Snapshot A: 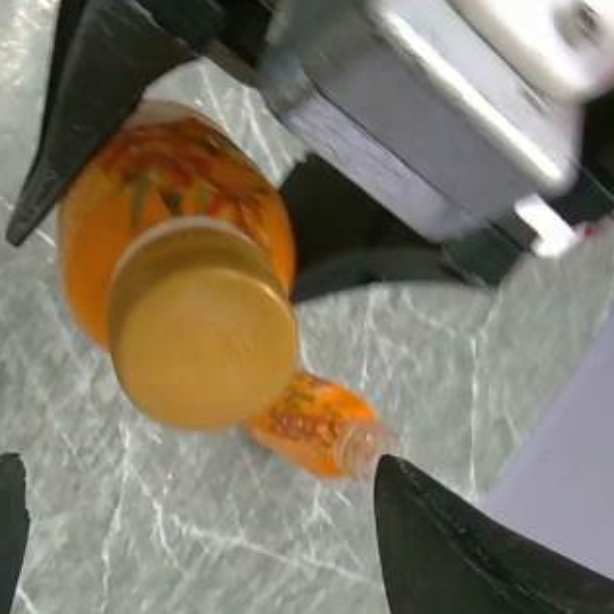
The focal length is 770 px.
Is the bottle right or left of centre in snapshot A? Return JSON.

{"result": "left"}

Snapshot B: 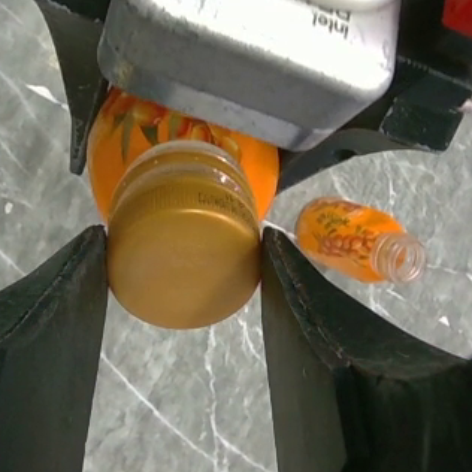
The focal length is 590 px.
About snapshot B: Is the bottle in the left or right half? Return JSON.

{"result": "right"}

